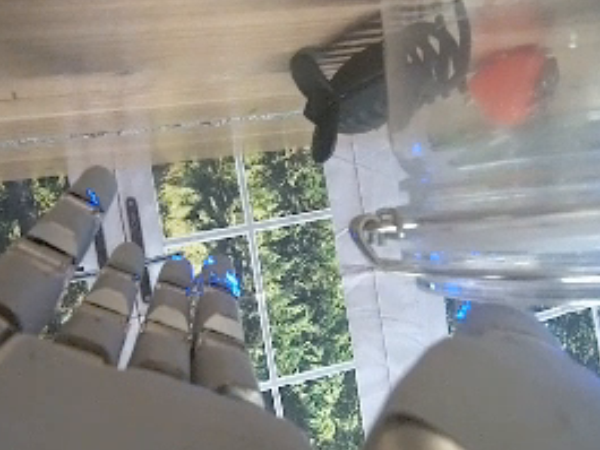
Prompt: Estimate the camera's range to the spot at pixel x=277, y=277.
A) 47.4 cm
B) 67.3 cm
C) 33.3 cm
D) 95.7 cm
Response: B

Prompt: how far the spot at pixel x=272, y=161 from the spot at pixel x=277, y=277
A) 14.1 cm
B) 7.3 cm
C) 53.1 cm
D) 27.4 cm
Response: A

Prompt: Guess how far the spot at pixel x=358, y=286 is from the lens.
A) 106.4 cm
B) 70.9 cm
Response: B

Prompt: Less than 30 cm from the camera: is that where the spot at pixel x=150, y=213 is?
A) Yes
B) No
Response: B

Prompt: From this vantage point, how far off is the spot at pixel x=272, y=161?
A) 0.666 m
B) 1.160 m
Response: A

